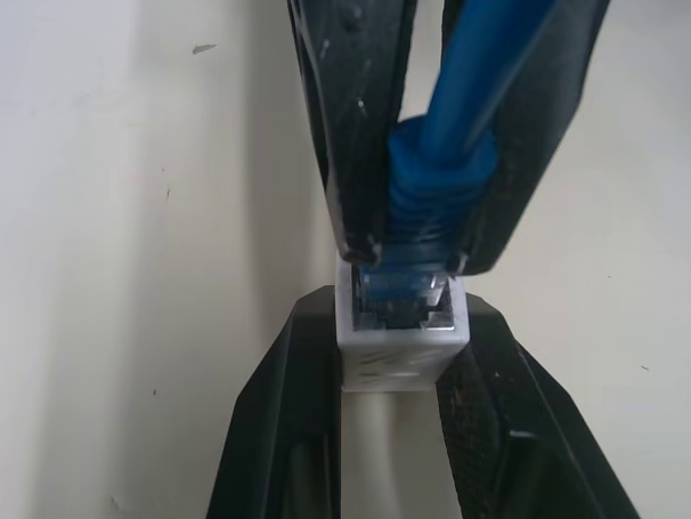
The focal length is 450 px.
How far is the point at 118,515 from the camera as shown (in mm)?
88

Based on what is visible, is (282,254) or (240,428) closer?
(240,428)

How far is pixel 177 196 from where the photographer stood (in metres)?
0.118

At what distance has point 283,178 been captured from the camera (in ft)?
0.397

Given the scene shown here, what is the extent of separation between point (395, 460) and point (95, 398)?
2.58 inches

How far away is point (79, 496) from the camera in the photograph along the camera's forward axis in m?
0.089

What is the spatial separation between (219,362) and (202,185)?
48 mm

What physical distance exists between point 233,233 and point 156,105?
0.048 metres

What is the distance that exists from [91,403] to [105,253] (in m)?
0.036

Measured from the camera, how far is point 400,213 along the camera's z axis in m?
0.055

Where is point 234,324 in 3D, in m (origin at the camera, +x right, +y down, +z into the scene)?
(-0.026, 0.015, 0.104)

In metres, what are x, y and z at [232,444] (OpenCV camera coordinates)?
(-0.015, 0.025, 0.060)

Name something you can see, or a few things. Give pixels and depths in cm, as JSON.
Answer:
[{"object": "white coupler", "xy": [397, 354], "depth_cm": 7.4}, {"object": "plug", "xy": [401, 283], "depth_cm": 6.4}]

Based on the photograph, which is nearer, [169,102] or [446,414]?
[446,414]

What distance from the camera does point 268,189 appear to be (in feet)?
0.391

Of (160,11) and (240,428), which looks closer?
(240,428)

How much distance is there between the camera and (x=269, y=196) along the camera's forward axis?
0.389 ft

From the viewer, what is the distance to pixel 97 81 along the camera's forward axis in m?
0.132
